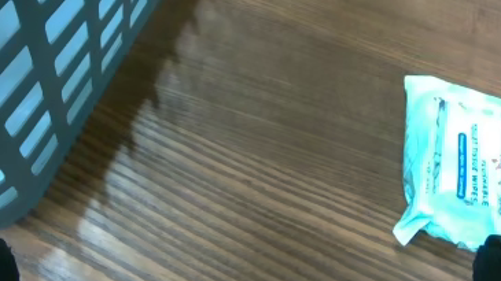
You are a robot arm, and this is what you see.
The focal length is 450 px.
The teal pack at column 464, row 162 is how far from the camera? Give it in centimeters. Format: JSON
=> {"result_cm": 25.8}
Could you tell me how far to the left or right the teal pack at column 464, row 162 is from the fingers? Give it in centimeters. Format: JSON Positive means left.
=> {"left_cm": -12.6}
